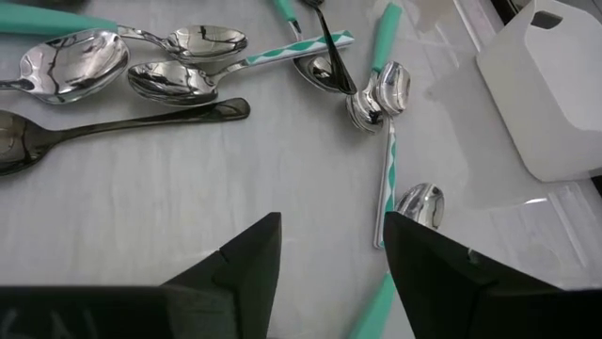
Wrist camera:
Q1. Is the dark-bowled spoon at (28, 140) within a radius of 2.5 in around the gripper fingertips? Write 1 for yes and 0 for no.
A1. 0

Q2. Which side of the fingers is the green-and-silver diamond-patterned handle at (312, 46) on, and how far over? Reply in plain English.
A2. 0.1 in left to line up with the green-and-silver diamond-patterned handle at (312, 46).

Q3. How far forward, along the gripper's axis, is the green-and-silver diamond-patterned handle at (312, 46) from the tips of the jaws? Reply in plain English.
A3. 6.8 in from the fingertips.

Q4. For the hand to aim right at the green-and-silver diamond-patterned handle at (312, 46), up or down according to its camera? Reply in plain English.
A4. Up, as the camera sees it.

